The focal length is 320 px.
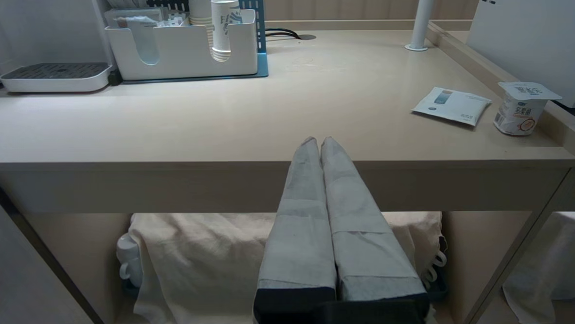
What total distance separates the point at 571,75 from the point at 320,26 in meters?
0.64

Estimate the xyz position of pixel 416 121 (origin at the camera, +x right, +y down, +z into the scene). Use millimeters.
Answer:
(201, -64, 493)

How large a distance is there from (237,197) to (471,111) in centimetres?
38.7

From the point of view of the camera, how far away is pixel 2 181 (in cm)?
44.4

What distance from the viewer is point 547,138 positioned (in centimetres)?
44.4

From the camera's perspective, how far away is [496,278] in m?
0.58

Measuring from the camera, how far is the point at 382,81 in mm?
630

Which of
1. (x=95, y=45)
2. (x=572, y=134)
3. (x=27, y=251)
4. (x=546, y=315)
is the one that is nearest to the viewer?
(x=572, y=134)

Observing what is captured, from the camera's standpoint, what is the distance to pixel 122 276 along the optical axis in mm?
695

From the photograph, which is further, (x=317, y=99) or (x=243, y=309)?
(x=243, y=309)

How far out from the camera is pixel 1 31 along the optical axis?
24.26 inches

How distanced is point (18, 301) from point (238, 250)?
0.42 meters

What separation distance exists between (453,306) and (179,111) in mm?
729

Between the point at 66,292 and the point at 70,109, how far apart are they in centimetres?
34.0

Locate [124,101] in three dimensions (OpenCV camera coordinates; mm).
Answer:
(-292, -108, 573)

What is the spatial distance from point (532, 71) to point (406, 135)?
12.09 inches

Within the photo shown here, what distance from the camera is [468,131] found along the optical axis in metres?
0.47

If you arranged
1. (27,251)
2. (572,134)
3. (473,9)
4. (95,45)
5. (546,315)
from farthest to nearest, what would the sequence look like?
(473,9)
(546,315)
(95,45)
(27,251)
(572,134)

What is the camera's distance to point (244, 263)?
28.16 inches

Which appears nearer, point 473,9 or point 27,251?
point 27,251

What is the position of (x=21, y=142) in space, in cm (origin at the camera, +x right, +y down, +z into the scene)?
(-38.7, -2.9, 46.6)

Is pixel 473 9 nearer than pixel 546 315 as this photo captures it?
No

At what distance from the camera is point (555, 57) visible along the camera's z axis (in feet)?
1.68
